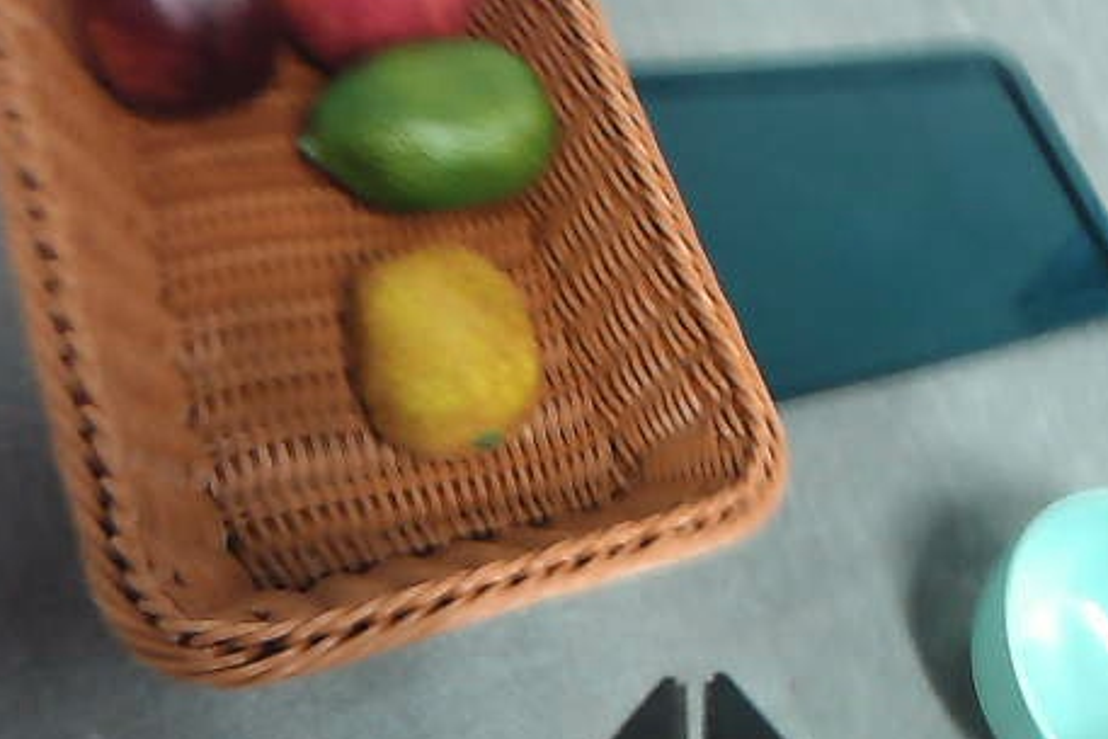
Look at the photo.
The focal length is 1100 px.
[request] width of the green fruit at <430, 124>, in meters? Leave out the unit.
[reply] 0.055
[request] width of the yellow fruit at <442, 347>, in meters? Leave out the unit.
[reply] 0.055
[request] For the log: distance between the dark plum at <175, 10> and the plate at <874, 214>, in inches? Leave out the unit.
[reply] 11.2
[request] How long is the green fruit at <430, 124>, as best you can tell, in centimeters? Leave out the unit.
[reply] 8.3
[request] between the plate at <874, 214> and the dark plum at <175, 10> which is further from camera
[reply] plate
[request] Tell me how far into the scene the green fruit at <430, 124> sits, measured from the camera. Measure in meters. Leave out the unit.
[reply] 0.357
